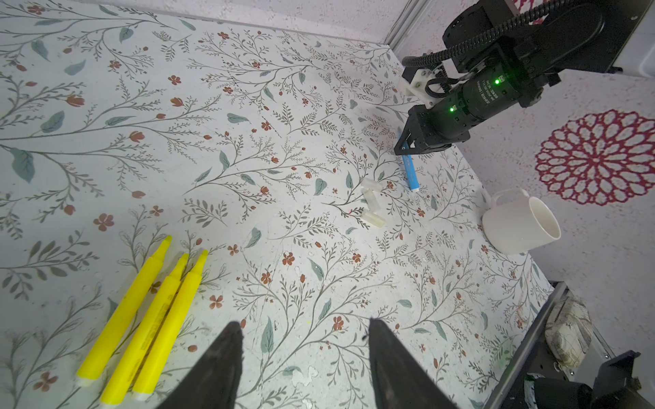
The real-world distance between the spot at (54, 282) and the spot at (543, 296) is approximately 75.1 cm.
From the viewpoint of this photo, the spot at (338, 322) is 27.7 cm away.
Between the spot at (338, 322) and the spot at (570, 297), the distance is 55.1 cm.
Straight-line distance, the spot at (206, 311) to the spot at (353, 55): 56.9 cm.
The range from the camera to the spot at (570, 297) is 47.9 cm.
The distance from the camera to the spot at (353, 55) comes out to 54.2 cm.
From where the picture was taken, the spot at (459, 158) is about 54.7 cm away.
